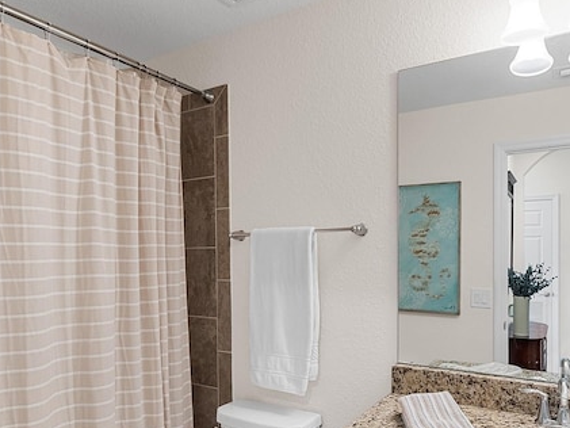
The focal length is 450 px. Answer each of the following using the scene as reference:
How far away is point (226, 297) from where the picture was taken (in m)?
2.06

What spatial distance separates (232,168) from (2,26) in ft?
3.04

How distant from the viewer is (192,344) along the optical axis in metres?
2.16

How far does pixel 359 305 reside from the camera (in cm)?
168

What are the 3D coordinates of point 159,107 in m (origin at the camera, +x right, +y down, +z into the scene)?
(-0.52, -0.44, 1.99)

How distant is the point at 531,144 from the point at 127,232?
57.7 inches

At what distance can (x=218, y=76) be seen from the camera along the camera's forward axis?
216cm

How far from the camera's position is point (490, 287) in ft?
4.71

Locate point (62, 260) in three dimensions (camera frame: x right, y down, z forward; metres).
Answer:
(-0.74, 0.16, 1.58)

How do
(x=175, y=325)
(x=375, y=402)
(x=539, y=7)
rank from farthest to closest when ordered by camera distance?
(x=175, y=325) > (x=375, y=402) > (x=539, y=7)

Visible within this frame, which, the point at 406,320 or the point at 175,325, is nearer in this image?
the point at 406,320

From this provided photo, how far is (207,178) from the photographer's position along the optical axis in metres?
2.17

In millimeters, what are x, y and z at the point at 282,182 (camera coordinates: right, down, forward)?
(-6, -129, 1920)

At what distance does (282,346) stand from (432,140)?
0.98m

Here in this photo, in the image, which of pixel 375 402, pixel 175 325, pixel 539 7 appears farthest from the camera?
pixel 175 325

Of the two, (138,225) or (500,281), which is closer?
(500,281)

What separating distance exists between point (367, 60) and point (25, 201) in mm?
1260

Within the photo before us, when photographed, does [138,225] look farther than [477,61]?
Yes

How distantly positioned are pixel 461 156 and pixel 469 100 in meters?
0.18

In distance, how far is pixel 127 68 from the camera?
2476mm

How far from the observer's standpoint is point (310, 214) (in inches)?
72.2

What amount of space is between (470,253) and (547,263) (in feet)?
0.78

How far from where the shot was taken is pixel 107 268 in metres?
1.67
